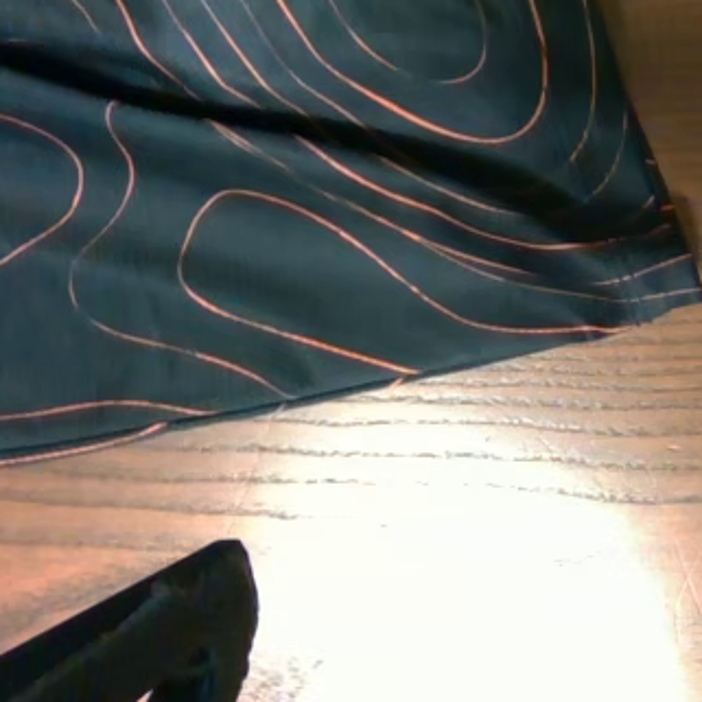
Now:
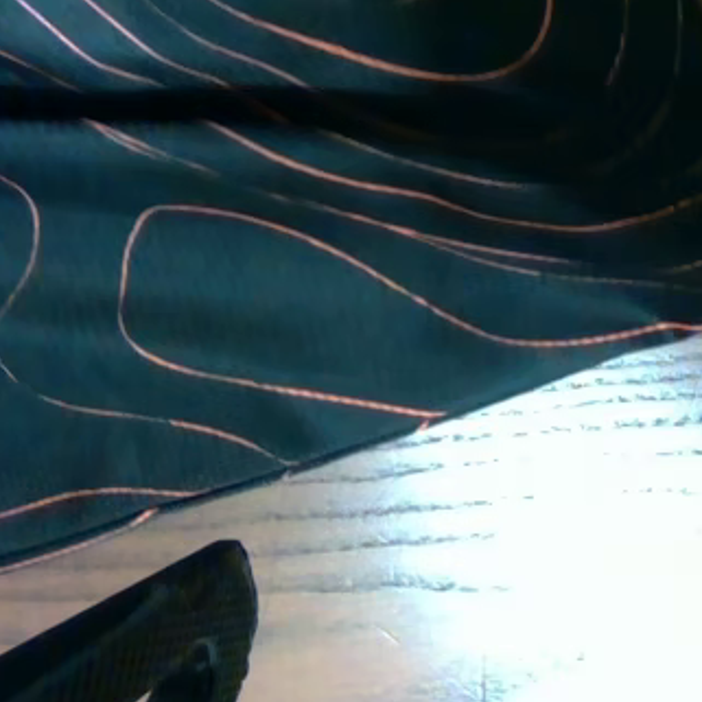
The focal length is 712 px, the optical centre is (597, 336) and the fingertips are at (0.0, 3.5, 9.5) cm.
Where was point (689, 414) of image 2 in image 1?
[595, 402]
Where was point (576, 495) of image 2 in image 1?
[501, 455]
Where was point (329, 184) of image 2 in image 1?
[369, 192]
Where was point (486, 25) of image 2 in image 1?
[497, 108]
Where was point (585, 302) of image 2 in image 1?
[532, 303]
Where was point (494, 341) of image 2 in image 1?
[463, 323]
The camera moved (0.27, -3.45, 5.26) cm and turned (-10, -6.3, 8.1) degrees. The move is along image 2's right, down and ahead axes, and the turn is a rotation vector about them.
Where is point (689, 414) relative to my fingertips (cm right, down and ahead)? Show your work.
In image 1: (595, 402)
Lens distortion: small
With the camera's turn undone = (595, 402) rotated by (10, 6.3, -8.1) degrees = (674, 272)
Shift in y = 272 − 414 = -142 px
Pixels from centre = 272 − 336 = -64 px
Depth = (focal length × move down − pixels from centre × move ahead) ÷ shift = (712 × (-3.45) − (-64) × 5.26) ÷ (-142) = (-2456.4 − (-336.64)) ÷ (-142) = -2119.76 ÷ (-142) = 14.9 cm
Right of the camera = (x − centre x) × depth ÷ focal length = (689 − 597) × 14.9 ÷ 712 = 1.9 cm
Down from the camera = (y − centre y) × depth ÷ focal length = (414 − 336) × 14.9 ÷ 712 = 1.6 cm
Offset = (right, down, depth) − fingertips = (1.9, 1.6, 14.9) − (0.0, 3.5, 9.5) = (1.9, -1.9, 5.4) cm
Is that point where the fingertips would close? no
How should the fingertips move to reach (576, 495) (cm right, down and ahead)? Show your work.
In image 1: (501, 455)
Lens distortion: small
With the camera's turn undone = (501, 455) rotated by (10, 6.3, -8.1) degrees = (589, 336)
Shift in y = 336 − 495 = -159 px
Pixels from centre = 336 − 336 = 0 px
Depth = (focal length × move down − pixels from centre × move ahead) ÷ shift = (712 × (-3.45) − 0 × 5.26) ÷ (-159) = (-2456.4 − 0) ÷ (-159) = -2456.4 ÷ (-159) = 15.4 cm
Right of the camera = (x − centre x) × depth ÷ focal length = (576 − 597) × 15.4 ÷ 712 = -0.5 cm
Down from the camera = (y − centre y) × depth ÷ focal length = (495 − 336) × 15.4 ÷ 712 = 3.4 cm
Offset = (right, down, depth) − fingertips = (-0.5, 3.4, 15.4) − (0.0, 3.5, 9.5) = (-0.5, -0.1, 5.9) cm
Is that point where the fingertips would close? no
